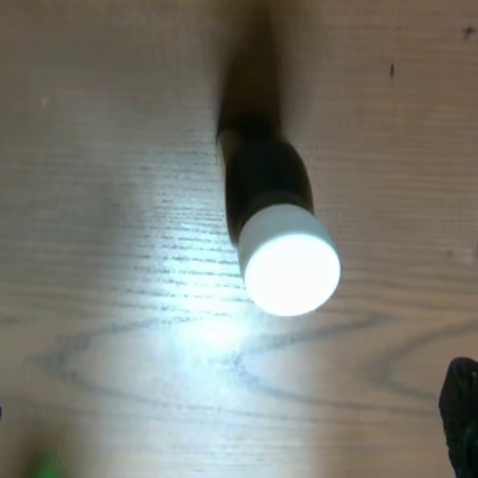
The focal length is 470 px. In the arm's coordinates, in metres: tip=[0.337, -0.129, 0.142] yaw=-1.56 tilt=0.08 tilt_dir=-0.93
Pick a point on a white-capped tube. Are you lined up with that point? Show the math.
White-capped tube: at (284, 239)
Spot straight below the gripper: (187, 163)
Offset right in the picture ≈ 0.026 m
Offset up in the picture ≈ 0.010 m, after correcting for the viewing angle (in raw pixels, the point is below the landing spot)
Picture right, in the arm's axes = (cos(yaw), sin(yaw)) = (cos(-1.56), sin(-1.56)) = (0.011, -1.000)
Picture up, in the arm's axes = (-sin(yaw), cos(yaw)) = (1.000, 0.011)
Move = offset right × picture right + offset up × picture up = 0.026 × (0.011, -1.000) + 0.010 × (1.000, 0.011) = (0.010, -0.026) m
Goal = tip + move = (0.337, -0.129) + (0.010, -0.026) = (0.347, -0.155) m
Distance to move = √(0.010² + (-0.026)²) = 0.028 m
Lined up (within 0.02 m)? 0.028 ≥ 0.02, so no
